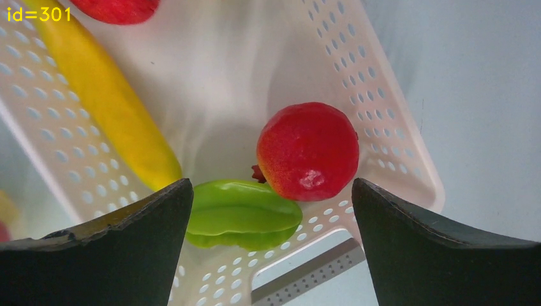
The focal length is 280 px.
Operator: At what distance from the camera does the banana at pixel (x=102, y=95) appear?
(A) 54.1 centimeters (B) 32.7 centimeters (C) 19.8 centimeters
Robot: C
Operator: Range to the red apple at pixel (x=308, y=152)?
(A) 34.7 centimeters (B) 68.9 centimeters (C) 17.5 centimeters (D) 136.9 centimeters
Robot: C
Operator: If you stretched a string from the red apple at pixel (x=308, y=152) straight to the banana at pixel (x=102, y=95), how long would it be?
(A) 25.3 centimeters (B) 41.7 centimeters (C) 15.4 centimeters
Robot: C
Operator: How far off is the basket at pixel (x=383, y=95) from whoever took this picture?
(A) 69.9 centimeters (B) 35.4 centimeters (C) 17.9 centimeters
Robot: C
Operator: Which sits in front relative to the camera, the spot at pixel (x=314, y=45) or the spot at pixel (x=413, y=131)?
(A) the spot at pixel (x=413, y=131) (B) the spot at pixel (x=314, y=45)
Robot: A
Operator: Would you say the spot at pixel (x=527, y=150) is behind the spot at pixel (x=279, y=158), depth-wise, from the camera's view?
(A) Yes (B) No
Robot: A
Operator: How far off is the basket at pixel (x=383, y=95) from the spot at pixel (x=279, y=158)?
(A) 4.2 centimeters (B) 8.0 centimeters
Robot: B
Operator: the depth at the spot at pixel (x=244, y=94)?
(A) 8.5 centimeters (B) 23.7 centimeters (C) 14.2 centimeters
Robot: B
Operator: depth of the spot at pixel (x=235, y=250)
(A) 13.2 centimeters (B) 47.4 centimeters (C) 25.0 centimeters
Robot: C
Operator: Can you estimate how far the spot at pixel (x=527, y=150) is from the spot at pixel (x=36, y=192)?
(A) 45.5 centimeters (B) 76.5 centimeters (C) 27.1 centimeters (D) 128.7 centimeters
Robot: A
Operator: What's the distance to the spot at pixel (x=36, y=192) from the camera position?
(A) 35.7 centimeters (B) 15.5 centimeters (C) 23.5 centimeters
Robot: C
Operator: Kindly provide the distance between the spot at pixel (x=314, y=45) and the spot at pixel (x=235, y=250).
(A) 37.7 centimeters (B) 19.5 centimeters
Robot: B
